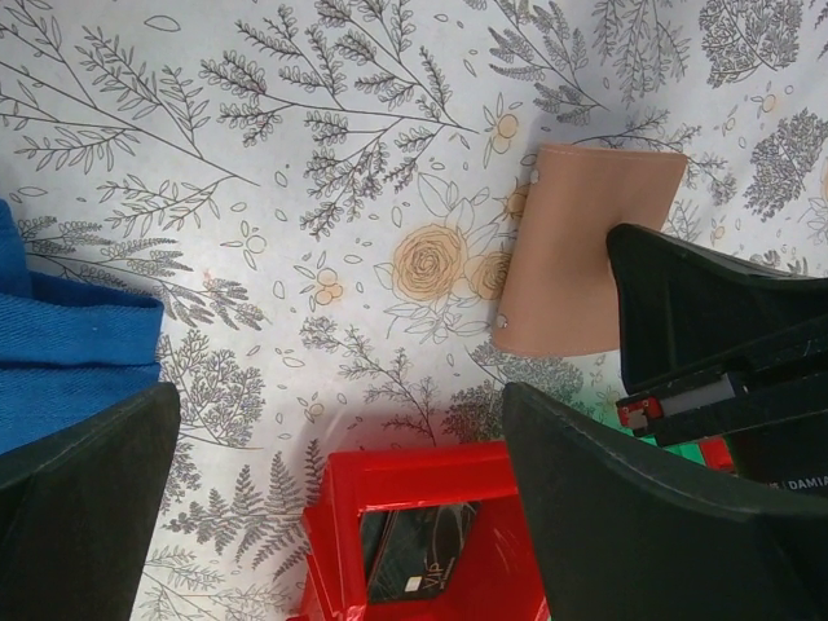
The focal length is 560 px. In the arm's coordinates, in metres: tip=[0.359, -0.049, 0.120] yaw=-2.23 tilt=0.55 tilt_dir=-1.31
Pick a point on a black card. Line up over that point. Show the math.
Black card: at (426, 531)
Where the gripper would land: (258, 258)
Gap right in the image ≈ 0.081 m
Gap up in the image ≈ -0.168 m
Image right, in the arm's axes = (cos(yaw), sin(yaw)) = (cos(-2.23), sin(-2.23)) = (-0.612, -0.790)
Image up, in the arm's axes = (-sin(yaw), cos(yaw)) = (0.790, -0.612)
Move = gap right · image right + gap up · image up = 0.081 · (-0.612, -0.790) + (-0.168) · (0.790, -0.612) = (-0.182, 0.039) m
Target = tip + move = (0.359, -0.049) + (-0.182, 0.039) = (0.177, -0.010) m
Distance to move = √((-0.182)² + 0.039²) = 0.186 m
Lined up before the move (within 0.02 m)? 0.186 ≥ 0.02, so no
